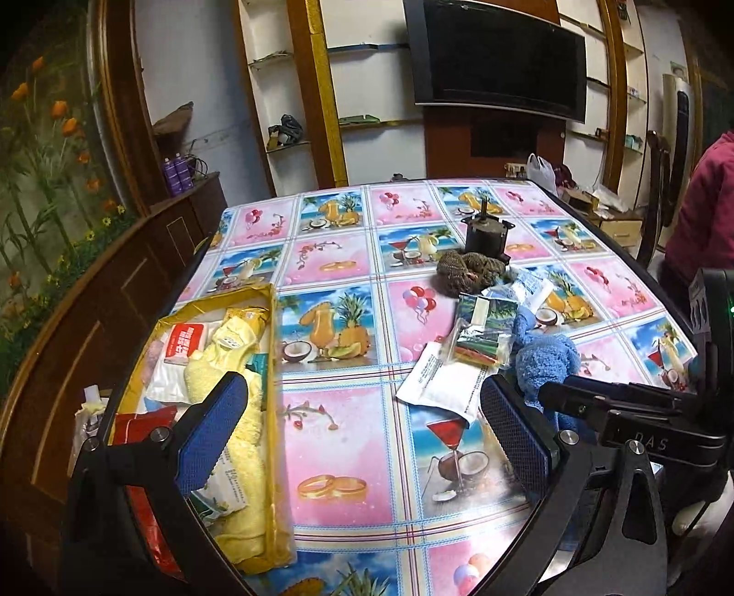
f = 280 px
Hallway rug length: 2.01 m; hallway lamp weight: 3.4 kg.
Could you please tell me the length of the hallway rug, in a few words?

2.01 m

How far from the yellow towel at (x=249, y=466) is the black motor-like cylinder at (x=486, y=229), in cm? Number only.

35.5

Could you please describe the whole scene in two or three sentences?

A table with a colourful patterned cover of fruit, drinks, rings and balloons holds a yellow box of packets and a fluffy yellow item, with more packets, a blue fuzzy item and a dark cylindrical object on the right. Behind it are shelves and a large dark screen on the wall. A person in pink is partly visible at the right edge.

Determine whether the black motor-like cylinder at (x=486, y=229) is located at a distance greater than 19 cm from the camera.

yes

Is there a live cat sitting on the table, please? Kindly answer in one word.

No

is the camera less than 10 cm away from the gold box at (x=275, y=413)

no

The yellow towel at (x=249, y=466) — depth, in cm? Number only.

16.6

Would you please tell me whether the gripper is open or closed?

It is open.

